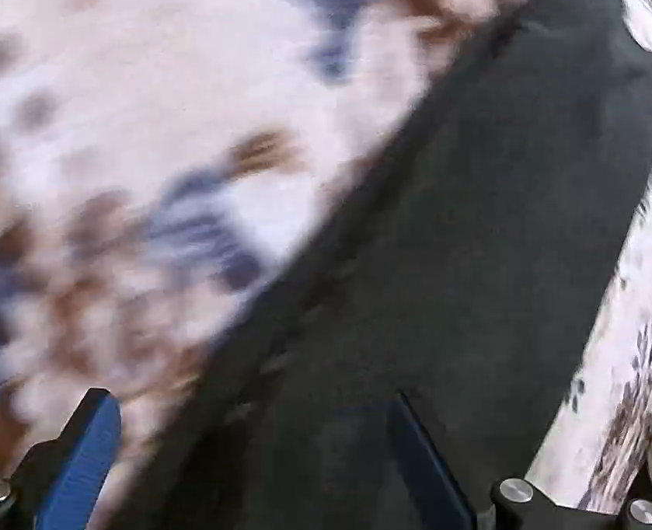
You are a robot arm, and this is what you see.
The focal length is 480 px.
Point to a patterned cloth. If it isn't there, say "null". (15, 12)
